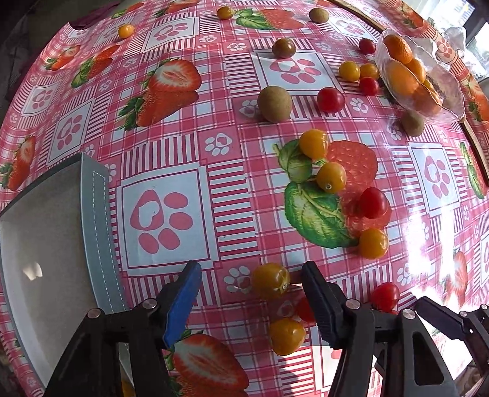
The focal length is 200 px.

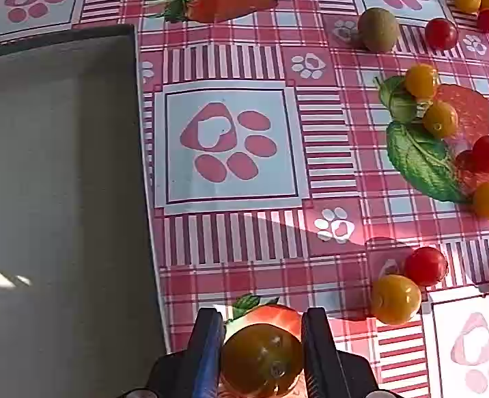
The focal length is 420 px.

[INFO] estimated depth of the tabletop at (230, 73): 9.0 inches.
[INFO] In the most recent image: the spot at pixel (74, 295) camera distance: 7.2 inches.
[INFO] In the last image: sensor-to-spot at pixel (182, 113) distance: 8.6 inches.
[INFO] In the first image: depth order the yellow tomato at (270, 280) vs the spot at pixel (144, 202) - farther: The spot at pixel (144, 202).
